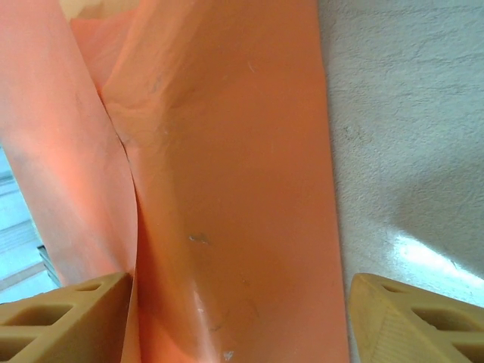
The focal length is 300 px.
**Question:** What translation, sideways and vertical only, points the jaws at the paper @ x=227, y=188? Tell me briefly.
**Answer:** Roughly 0.005 metres to the left and 0.031 metres up.

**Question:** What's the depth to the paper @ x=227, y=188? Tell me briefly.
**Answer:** Close to 0.088 metres.

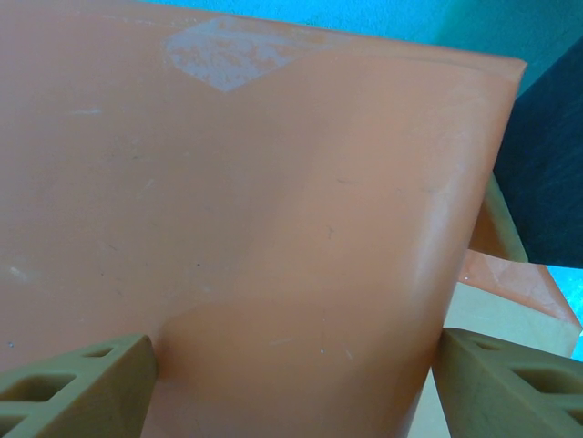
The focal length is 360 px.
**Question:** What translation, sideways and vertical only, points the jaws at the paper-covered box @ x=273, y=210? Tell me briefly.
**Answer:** Roughly 0.004 metres to the left and 0.037 metres up.

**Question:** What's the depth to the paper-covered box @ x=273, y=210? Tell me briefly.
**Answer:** Close to 0.083 metres.

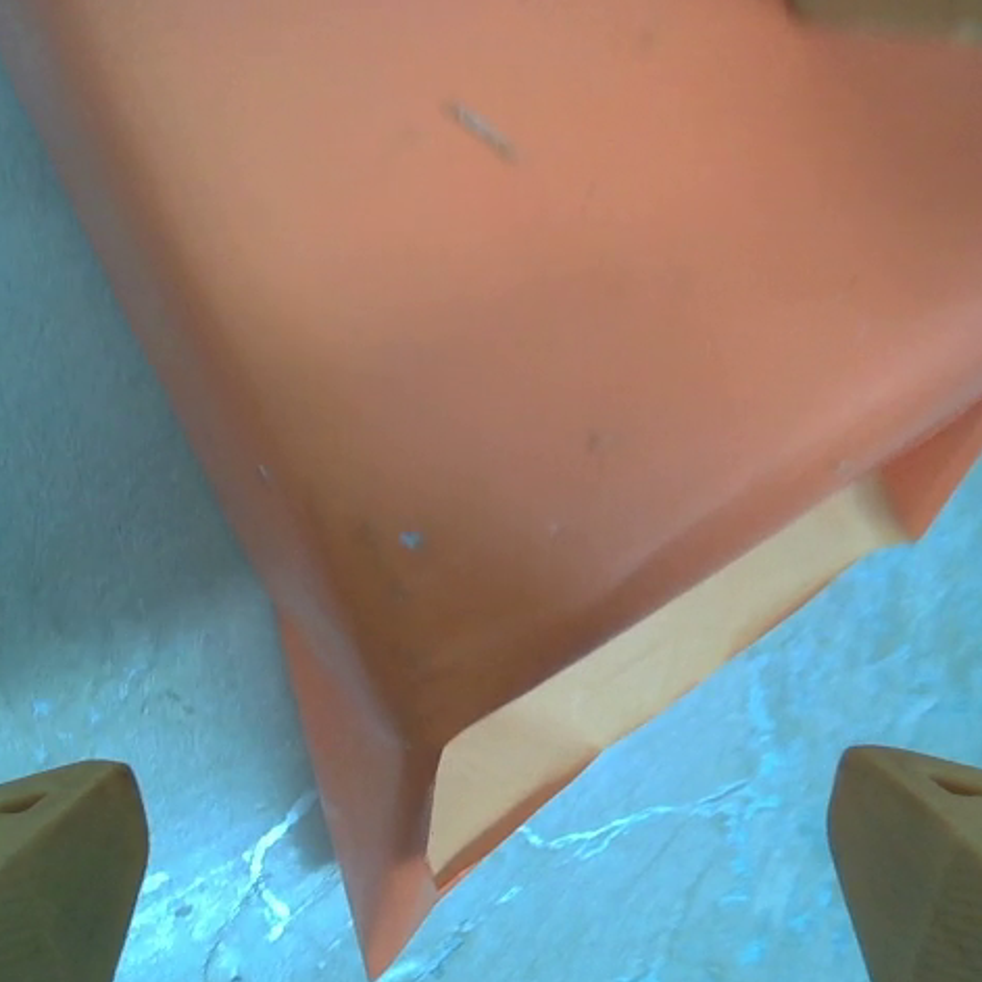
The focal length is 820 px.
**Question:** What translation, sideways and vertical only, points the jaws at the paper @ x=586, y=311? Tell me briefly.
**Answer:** Roughly 0.012 metres to the right and 0.049 metres up.

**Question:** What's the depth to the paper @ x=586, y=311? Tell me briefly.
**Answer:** Close to 0.094 metres.

